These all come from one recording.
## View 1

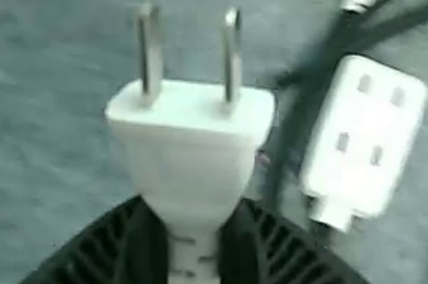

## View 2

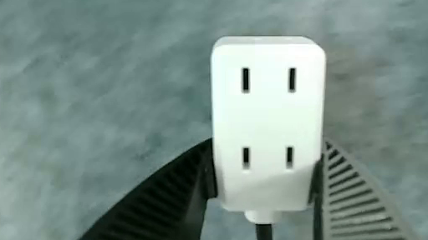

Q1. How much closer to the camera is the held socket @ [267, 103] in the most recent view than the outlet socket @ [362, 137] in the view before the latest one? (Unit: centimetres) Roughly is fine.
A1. 12cm

